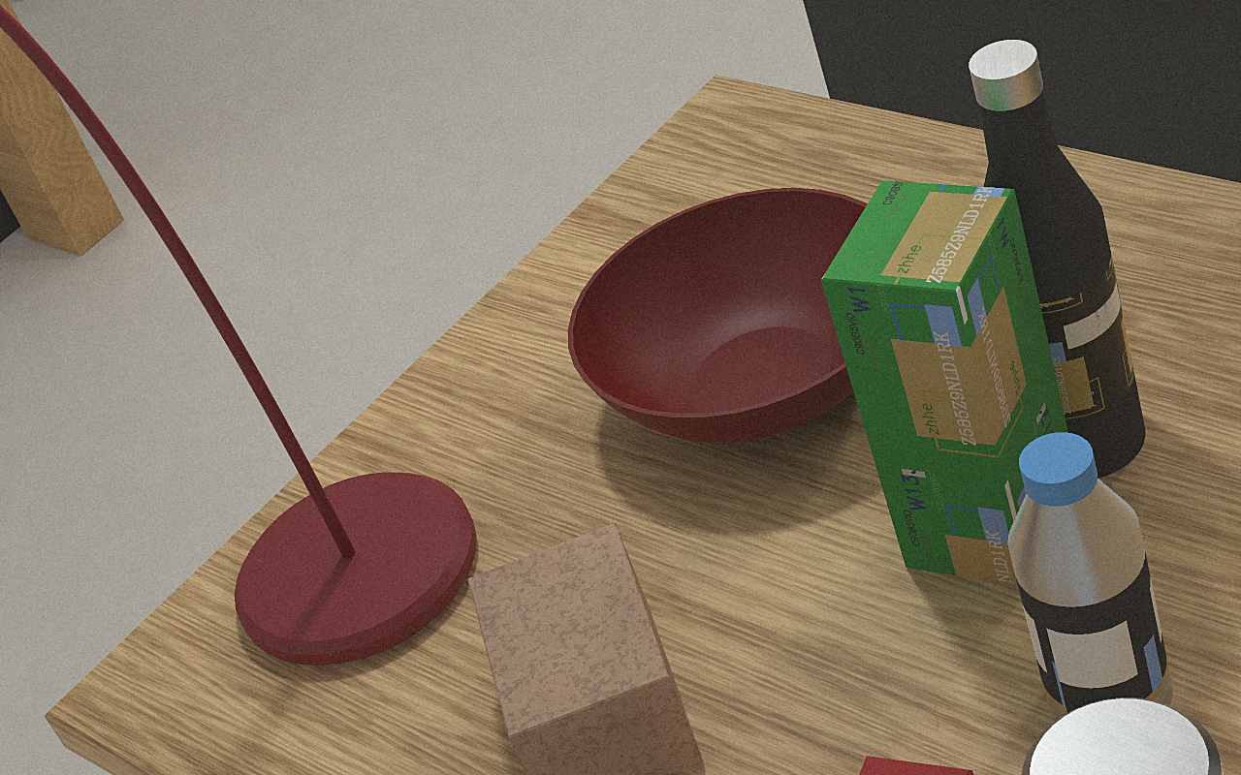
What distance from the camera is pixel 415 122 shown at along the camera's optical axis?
2904 millimetres

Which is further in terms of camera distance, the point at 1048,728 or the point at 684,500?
the point at 684,500

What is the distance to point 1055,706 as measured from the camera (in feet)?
3.333

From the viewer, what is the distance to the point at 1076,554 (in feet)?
3.096

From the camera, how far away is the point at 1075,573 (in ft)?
3.103

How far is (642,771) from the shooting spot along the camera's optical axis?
3.485 feet

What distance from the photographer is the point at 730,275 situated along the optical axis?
1306 millimetres

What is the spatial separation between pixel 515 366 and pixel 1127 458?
1.225 ft

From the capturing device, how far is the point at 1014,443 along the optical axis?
1054mm

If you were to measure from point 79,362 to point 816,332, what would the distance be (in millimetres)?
1617

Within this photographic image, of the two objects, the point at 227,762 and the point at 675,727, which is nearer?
the point at 675,727

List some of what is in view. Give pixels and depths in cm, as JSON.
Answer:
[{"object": "bottle", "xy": [1062, 254], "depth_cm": 104.8}]

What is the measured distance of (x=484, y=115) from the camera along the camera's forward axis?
112.94 inches

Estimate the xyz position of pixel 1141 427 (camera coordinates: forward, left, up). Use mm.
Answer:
(1138, -257, -20)

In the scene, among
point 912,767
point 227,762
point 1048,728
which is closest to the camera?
point 1048,728

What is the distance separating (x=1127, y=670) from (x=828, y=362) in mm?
318

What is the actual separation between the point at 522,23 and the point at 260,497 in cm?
87.5

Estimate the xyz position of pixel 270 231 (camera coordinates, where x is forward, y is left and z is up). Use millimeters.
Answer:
(2809, 426, 190)
